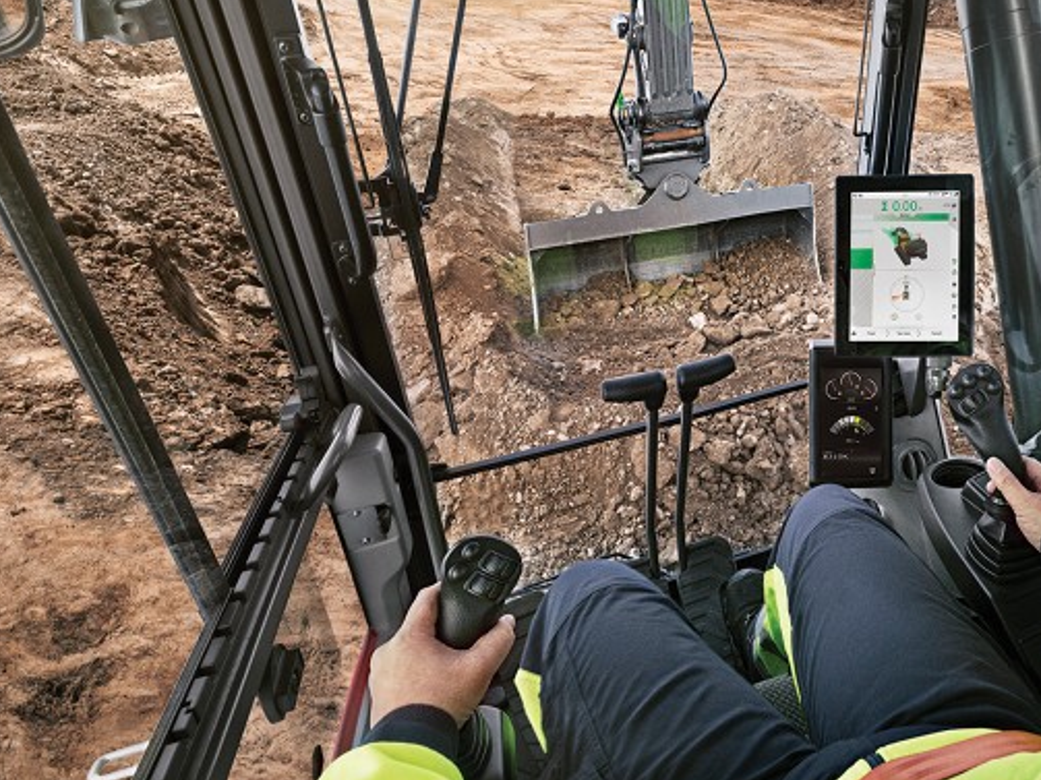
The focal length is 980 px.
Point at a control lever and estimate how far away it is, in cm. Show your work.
Position in the image: (683, 414)
Edges: (679, 570), (706, 356)
Span in pixels = √((706 - 679)² + (570 - 356)²) = 216 px
Physical span ≈ 33.6 cm
Depth = focal length × physical span / span in pixels = 980 × 33.6 / 216 = 152.4 cm
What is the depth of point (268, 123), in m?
1.405
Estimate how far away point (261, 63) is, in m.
1.374
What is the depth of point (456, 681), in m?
0.990
